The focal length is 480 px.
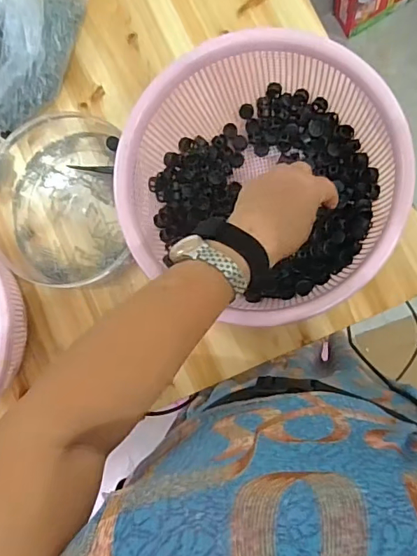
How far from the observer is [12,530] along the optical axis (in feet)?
0.77

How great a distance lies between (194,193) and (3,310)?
0.24m

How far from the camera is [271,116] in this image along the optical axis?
0.54 m

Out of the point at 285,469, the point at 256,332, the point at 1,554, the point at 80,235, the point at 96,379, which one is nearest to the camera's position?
the point at 1,554

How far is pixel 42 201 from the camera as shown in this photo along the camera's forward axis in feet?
2.02

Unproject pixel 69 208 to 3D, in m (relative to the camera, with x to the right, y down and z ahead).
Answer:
(-0.171, -0.085, 0.607)

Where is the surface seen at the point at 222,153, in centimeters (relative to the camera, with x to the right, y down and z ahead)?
(1.7, -14.3, 55.7)

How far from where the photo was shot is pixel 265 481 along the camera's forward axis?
0.765ft

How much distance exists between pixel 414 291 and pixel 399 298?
0.02 metres

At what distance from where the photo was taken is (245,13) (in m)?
0.58

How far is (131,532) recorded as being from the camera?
0.662 feet

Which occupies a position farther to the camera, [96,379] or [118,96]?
[118,96]

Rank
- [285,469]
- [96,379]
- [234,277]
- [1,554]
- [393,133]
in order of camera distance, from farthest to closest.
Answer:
[393,133]
[234,277]
[96,379]
[285,469]
[1,554]

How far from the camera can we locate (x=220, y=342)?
556mm

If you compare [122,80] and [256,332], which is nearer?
[256,332]

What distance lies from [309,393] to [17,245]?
42.1 cm

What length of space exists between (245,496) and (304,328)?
33.2 cm

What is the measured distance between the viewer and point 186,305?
0.36 m

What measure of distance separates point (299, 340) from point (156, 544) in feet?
1.21

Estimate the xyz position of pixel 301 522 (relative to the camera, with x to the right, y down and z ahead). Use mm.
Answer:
(41, 108, 207)

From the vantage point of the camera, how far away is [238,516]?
20.6 centimetres

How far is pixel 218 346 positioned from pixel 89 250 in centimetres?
19.9

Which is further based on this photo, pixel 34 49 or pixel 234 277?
pixel 34 49
